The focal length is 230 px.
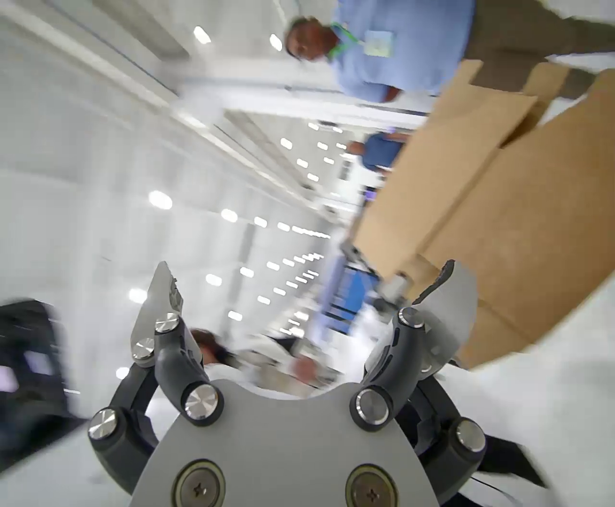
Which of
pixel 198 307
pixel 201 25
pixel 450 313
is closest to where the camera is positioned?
pixel 450 313

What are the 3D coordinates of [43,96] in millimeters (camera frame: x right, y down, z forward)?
(-2626, -1618, 2225)

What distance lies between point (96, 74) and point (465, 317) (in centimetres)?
402.5

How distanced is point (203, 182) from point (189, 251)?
130.7 centimetres

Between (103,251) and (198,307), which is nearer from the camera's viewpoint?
(103,251)

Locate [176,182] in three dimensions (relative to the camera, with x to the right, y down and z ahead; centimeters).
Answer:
(-192.5, -107.9, 377.1)

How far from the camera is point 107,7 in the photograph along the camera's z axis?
7.330ft

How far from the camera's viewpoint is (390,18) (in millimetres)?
874

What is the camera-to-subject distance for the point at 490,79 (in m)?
0.846

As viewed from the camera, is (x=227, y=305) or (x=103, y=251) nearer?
(x=103, y=251)

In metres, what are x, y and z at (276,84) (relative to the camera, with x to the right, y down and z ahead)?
(-0.214, -2.106, 2.884)

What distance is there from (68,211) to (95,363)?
228.3cm

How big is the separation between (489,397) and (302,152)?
528.8 centimetres

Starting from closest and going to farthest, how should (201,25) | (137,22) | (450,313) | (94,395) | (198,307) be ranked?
(450,313), (137,22), (201,25), (94,395), (198,307)

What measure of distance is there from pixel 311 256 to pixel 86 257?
18.782ft

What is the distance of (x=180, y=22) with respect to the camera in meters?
2.675

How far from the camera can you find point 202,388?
55 mm

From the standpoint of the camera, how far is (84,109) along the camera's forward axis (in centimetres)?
256.7

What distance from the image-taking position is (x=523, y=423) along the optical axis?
0.310m

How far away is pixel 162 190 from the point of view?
3613 mm

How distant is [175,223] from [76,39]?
2533 millimetres

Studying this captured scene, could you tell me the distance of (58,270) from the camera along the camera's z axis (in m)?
2.786
